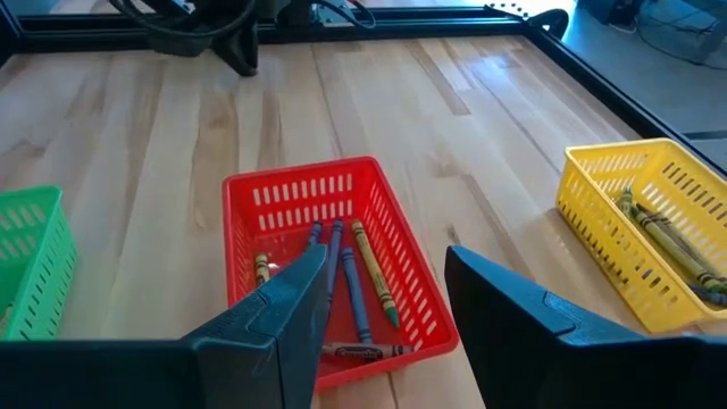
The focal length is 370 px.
[request] A hand reaching in from which edge of the photo is less likely to knock the green basket at (39, 255), left or right?
1) left
2) right
[reply] 2
[request] If the gripper sweeps from the far left of the camera view to the far right, does it pass the grey-blue crayon at (316, 231) before or after passing its current position?
1) after
2) before
[reply] 2
